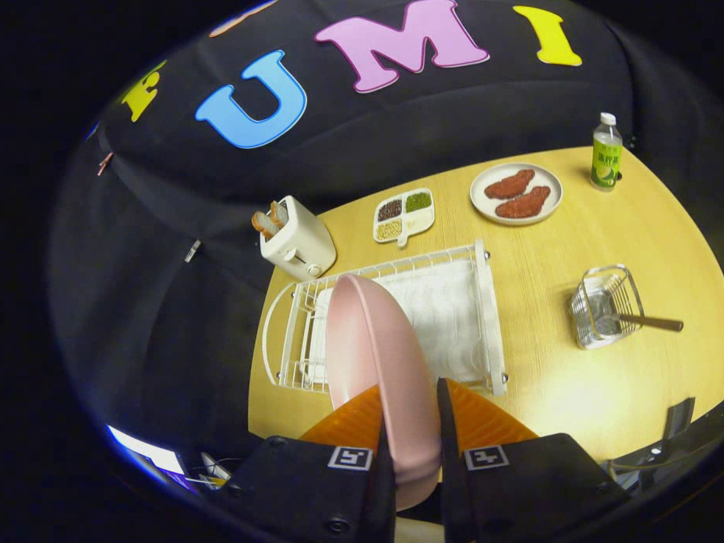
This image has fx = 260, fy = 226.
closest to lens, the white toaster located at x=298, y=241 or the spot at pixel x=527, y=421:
the spot at pixel x=527, y=421
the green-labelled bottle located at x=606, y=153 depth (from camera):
25.2 cm
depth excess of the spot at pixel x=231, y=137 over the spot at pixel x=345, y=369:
34.0 cm
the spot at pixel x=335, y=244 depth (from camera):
70.0 cm
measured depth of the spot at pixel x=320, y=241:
59.4 cm
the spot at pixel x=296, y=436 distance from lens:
43.1 cm
